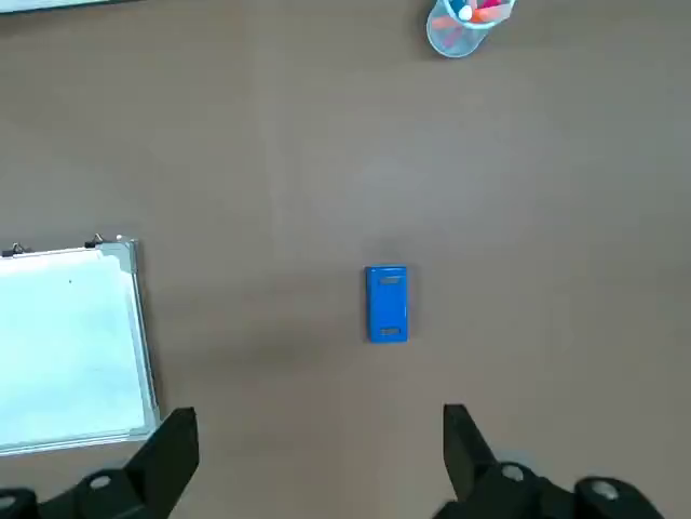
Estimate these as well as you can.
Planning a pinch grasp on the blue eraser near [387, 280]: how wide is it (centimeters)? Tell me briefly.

The estimated width of the blue eraser near [387, 280] is 5.5cm.

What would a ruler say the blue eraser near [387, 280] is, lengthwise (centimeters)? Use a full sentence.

The estimate for the length of the blue eraser near [387, 280] is 11.0cm.

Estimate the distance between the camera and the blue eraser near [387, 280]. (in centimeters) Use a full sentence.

From the look of it, the blue eraser near [387, 280] is 58.8cm from the camera.

